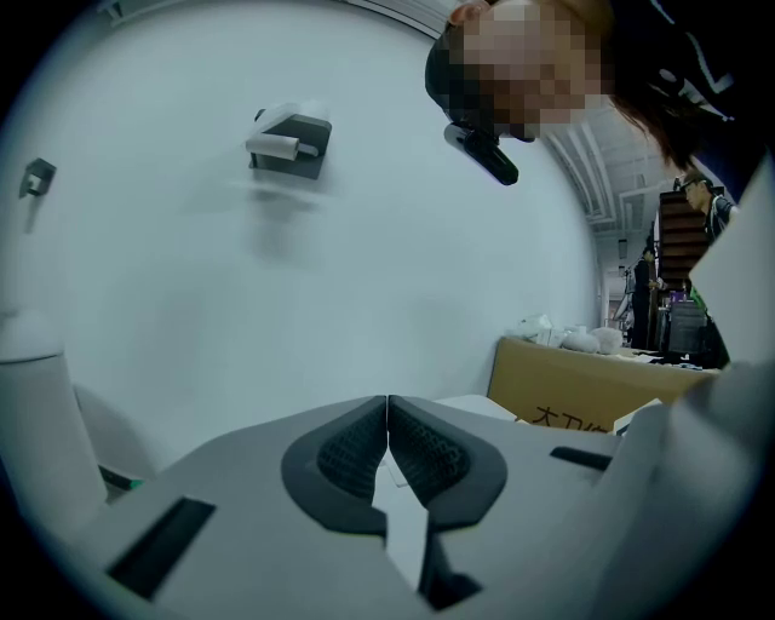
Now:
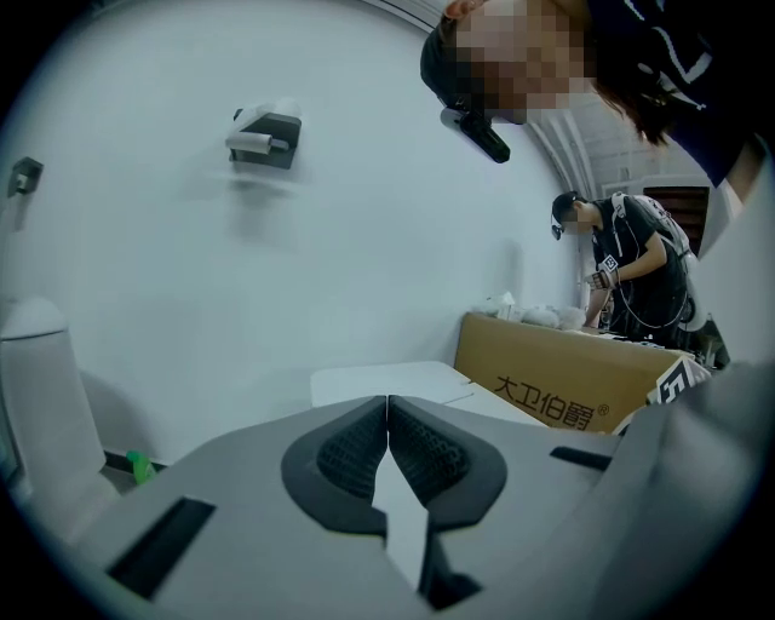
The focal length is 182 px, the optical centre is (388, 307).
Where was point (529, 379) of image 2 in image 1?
[571, 409]
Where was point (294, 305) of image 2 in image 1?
[321, 334]
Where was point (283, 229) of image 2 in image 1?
[310, 246]
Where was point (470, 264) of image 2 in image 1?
[504, 285]
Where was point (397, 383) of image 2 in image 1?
hidden
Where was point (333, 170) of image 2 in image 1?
[365, 182]
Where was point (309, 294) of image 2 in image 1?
[338, 322]
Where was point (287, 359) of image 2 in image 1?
[311, 394]
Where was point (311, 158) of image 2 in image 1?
[341, 167]
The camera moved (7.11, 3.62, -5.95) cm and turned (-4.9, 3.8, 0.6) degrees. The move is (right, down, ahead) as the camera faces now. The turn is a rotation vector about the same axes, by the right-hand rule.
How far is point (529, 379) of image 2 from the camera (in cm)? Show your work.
In image 1: (571, 409)
Lens distortion: too large to triangulate
Depth: about 51.4 cm
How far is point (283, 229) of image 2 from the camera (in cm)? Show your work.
In image 1: (310, 246)
Lens distortion: too large to triangulate
Depth: about 43.6 cm
